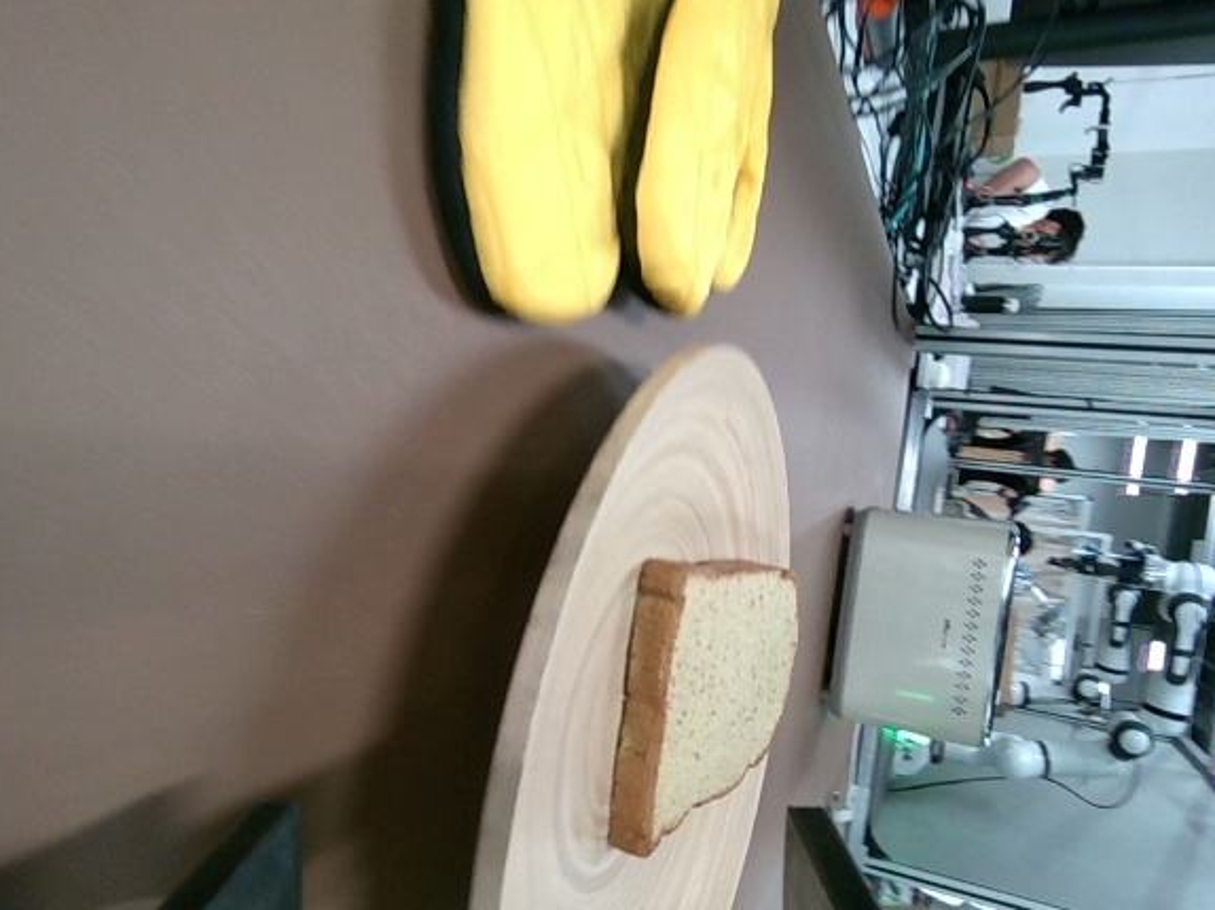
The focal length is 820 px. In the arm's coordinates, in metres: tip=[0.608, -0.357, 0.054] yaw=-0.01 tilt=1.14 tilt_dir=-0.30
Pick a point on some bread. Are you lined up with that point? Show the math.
Bread: pixel (714, 625)
Where the gripper would land if lowered vertically: (318, 748)
Gap right in the picture ~ 0.157 m
Gap up in the picture ~ -0.034 m (measured in the arm's xy plane; from this camera angle, the point appears above the landing spot)
Picture right, in the arm's axes = (cos(yaw), sin(yaw)) = (cos(-0.01), sin(-0.01)) = (1.000, -0.010)
Picture up, in the arm's axes = (-sin(yaw), cos(yaw)) = (0.010, 1.000)
Move = gap right * picture right + gap up * picture up = 0.157 * (1.000, -0.010) + (-0.034) * (0.010, 1.000) = (0.157, -0.036) m
Goal = tip + move = (0.608, -0.357) + (0.157, -0.036) = (0.765, -0.393) m
Length of the move = sqrt(0.157**2 + (-0.036)**2) = 0.161 m
Lined up (within 0.02 m)? 0.161 >= 0.02, so no
